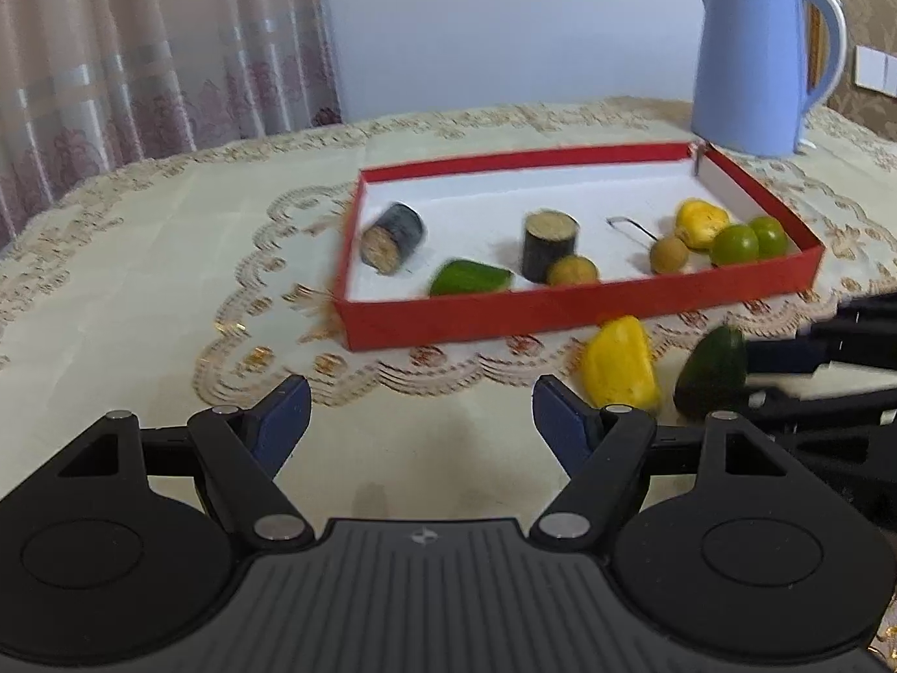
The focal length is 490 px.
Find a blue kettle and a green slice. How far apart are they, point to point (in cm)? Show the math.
Blue kettle: at (753, 97), depth ≈ 44.7 cm
Green slice: at (461, 276), depth ≈ 25.8 cm
Difference in the image plane ≈ 41.9 cm
Depth difference = 44.7 - 25.8 = 18.9 cm
Straight-line distance = √(difference in the image plane² + depth difference²) = √(41.9² + 18.9²) = 46.0 cm
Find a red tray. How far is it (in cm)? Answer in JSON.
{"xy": [421, 320], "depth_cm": 25.1}
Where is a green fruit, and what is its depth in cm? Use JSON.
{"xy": [735, 244], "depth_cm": 26.6}
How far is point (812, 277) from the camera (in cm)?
25.1
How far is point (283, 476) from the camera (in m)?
0.197
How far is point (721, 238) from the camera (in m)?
0.274
